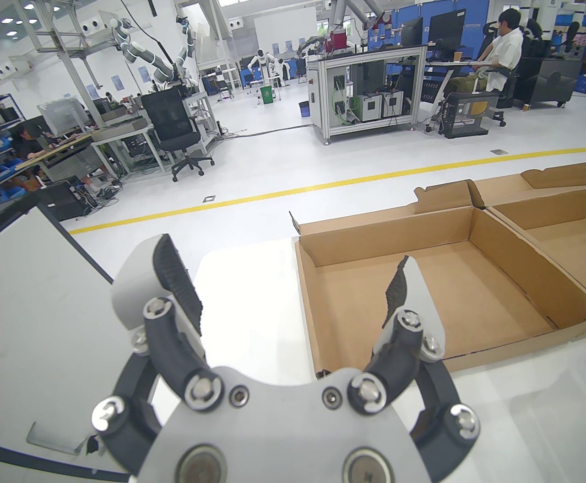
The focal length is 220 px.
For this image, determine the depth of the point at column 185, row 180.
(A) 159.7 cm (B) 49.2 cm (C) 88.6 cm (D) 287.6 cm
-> (D) 287.6 cm
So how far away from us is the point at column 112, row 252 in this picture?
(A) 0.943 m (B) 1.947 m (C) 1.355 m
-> (B) 1.947 m
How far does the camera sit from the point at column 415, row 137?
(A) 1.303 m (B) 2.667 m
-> (B) 2.667 m
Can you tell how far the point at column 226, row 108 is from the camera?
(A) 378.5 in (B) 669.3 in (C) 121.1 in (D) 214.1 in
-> (D) 214.1 in
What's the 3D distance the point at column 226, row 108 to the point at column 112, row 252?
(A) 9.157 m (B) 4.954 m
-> (B) 4.954 m
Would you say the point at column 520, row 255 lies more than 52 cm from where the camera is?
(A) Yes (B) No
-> (B) No
